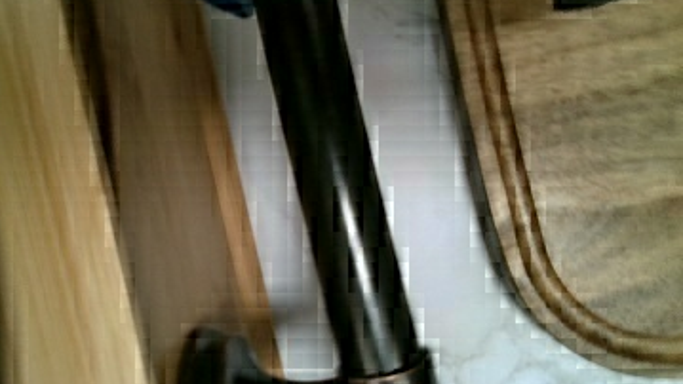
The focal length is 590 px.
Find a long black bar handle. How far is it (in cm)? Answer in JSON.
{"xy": [381, 352], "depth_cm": 14.5}
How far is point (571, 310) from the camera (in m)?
0.212
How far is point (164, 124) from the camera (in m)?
0.165
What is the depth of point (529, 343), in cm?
22.8
